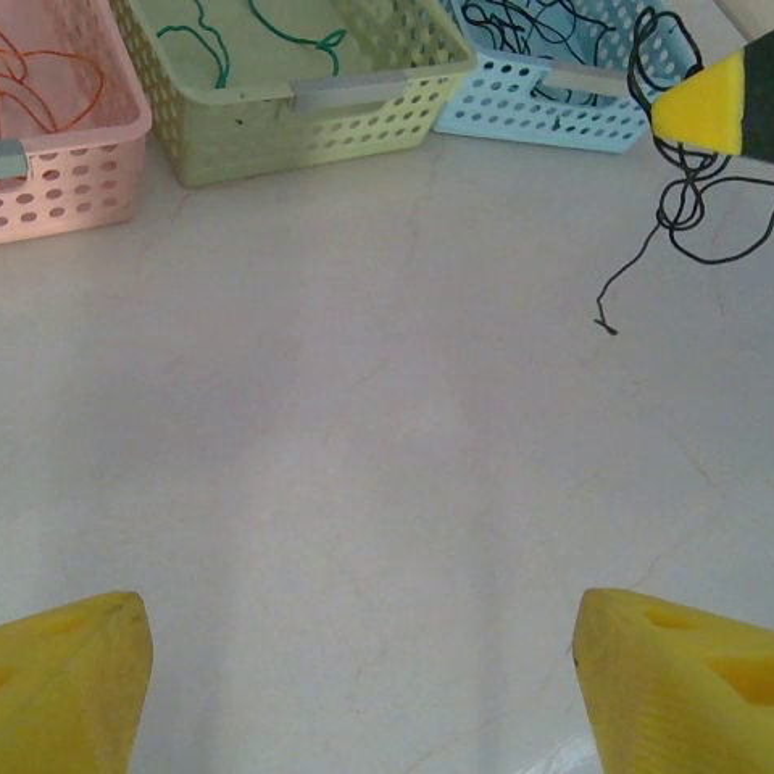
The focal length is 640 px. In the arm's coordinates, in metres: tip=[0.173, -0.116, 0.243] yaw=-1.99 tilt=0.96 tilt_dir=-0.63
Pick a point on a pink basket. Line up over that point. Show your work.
Pink basket: at (78, 184)
Where the gripper would land: (215, 686)
Error right in the image: about -0.099 m
Error up in the image: about 0.237 m
Image right, in the arm's axes = (cos(yaw), sin(yaw)) = (cos(-1.99), sin(-1.99)) = (-0.407, -0.913)
Image up, in the arm's axes = (-sin(yaw), cos(yaw)) = (0.913, -0.407)
Move = error right * image right + error up * image up = -0.099 * (-0.407, -0.913) + 0.237 * (0.913, -0.407) = (0.257, -0.006) m
Target = tip + move = (0.173, -0.116) + (0.257, -0.006) = (0.430, -0.122) m
Length of the move = sqrt(0.257^2 + (-0.006)^2) = 0.257 m
Lined up before the move (within 0.02 m)? 0.257 >= 0.02, so no
